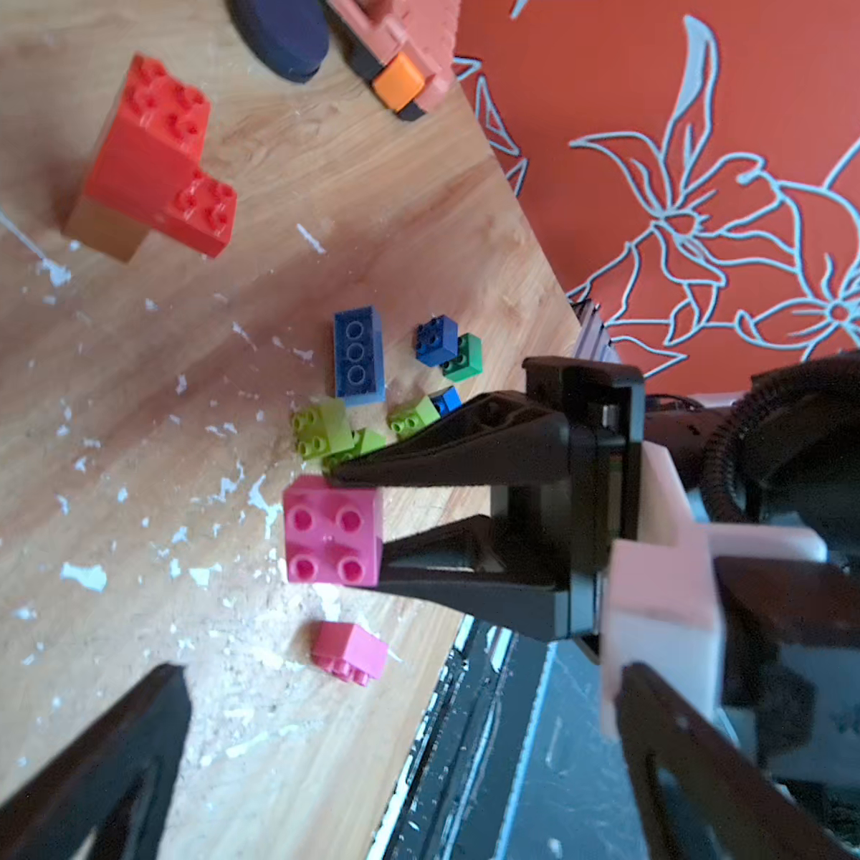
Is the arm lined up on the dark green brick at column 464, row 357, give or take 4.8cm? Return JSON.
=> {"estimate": false}
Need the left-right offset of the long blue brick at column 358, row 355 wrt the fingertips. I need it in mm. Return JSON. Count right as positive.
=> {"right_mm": -30}
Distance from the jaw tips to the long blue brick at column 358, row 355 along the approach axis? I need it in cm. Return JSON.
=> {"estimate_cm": 27.2}
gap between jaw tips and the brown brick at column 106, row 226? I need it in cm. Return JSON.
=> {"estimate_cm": 24.9}
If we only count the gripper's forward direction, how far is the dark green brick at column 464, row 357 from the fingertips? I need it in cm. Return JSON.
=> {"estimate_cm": 34.4}
